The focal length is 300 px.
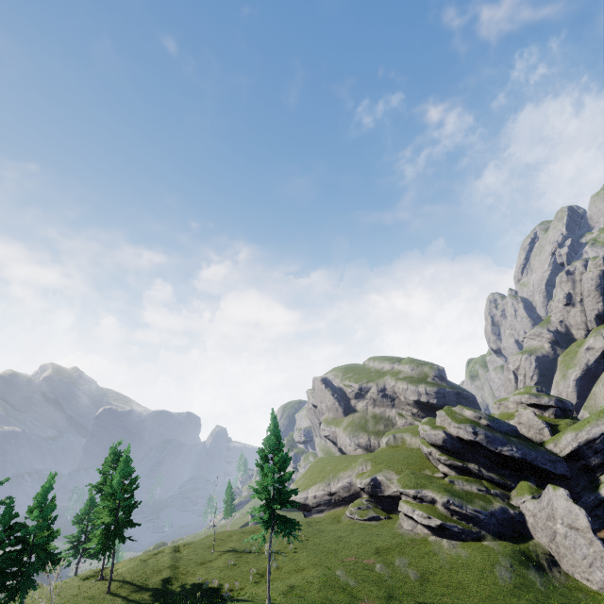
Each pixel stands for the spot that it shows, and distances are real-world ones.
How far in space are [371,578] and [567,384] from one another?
67931 millimetres

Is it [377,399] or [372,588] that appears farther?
[377,399]

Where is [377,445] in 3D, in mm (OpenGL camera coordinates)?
(16894, -32406, -68000)

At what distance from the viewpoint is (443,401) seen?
223ft

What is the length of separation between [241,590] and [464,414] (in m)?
38.3

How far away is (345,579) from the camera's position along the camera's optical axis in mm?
30594

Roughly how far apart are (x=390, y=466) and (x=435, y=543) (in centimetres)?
1498

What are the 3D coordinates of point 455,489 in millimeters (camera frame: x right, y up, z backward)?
(21281, -25995, -41906)

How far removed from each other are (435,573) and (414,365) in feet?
169

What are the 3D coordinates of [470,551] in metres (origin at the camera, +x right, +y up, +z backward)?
(19.47, -28.85, -34.91)

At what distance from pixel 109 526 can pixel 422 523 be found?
3674 cm

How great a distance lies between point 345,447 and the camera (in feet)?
233

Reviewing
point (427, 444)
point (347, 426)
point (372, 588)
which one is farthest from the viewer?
point (347, 426)

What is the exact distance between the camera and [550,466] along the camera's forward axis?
41.0m

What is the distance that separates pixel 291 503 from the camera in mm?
27641

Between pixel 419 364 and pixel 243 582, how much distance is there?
61998 mm

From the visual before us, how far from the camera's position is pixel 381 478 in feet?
165

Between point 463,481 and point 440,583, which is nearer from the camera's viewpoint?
point 440,583

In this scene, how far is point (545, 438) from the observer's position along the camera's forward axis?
45562 millimetres

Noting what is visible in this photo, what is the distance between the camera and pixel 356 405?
261 ft

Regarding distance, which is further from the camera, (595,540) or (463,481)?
(463,481)

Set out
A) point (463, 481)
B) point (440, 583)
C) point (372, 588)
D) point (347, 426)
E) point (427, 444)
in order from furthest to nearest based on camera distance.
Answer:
point (347, 426)
point (427, 444)
point (463, 481)
point (440, 583)
point (372, 588)

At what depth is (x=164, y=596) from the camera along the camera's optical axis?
29.8 m
